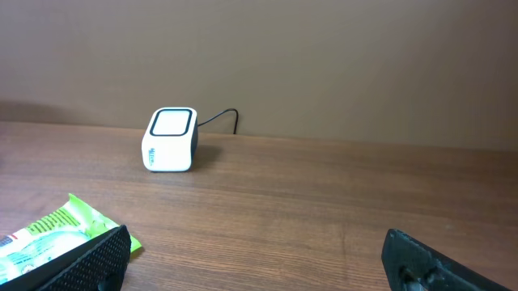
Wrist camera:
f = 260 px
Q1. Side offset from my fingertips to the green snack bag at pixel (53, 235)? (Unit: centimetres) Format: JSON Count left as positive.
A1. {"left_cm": 22.1}

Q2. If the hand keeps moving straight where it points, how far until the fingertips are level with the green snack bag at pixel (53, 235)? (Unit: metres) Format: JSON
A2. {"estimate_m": 0.141}

